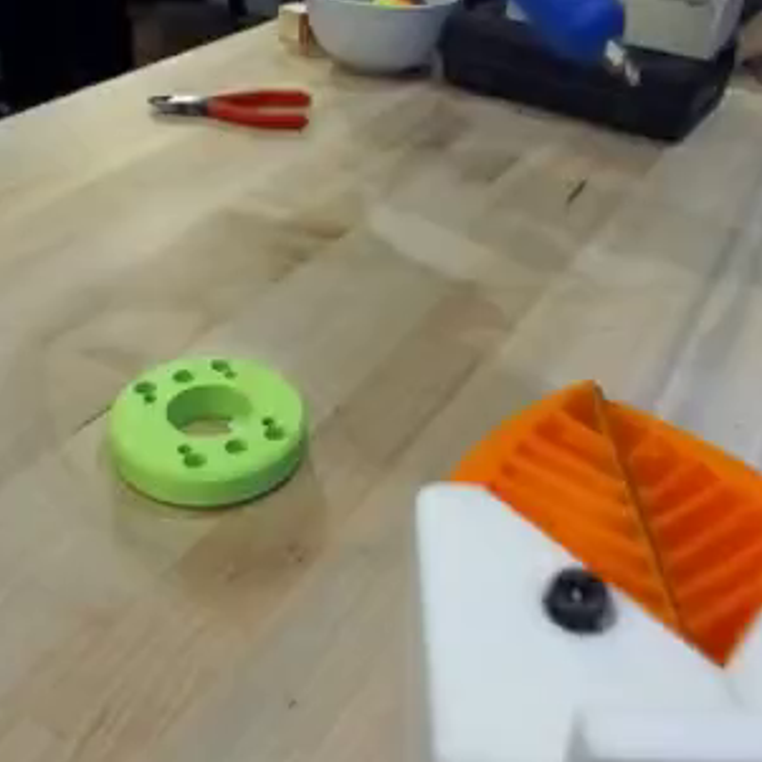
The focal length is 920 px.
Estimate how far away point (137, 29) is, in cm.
242.7
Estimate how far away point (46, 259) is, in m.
0.560
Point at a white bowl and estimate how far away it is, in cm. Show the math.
Position in the image: (381, 18)
Endpoints: (310, 18), (446, 18)
Size in pixels = 446 − 310 = 136 px
True size ≈ 12.5 cm
Depth = focal length × true size / size in pixels = 920 × 12.5 / 136 = 84.6 cm
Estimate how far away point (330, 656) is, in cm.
34.1
